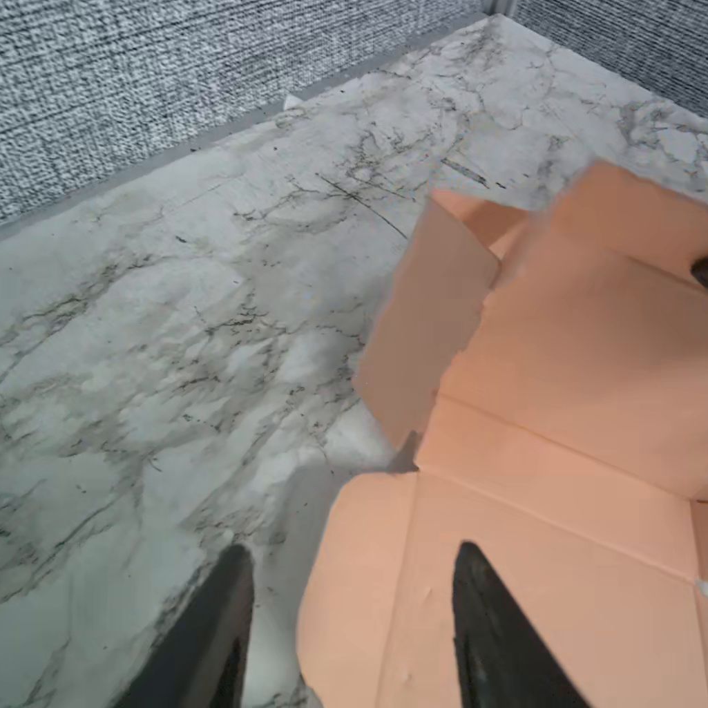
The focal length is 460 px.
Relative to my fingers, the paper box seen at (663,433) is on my right.
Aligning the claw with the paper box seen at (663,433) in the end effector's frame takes 14.9 cm to the right and 6.0 cm down.
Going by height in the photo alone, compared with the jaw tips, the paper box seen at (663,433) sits higher.
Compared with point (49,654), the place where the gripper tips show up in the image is higher.
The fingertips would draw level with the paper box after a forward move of 10.6 cm.
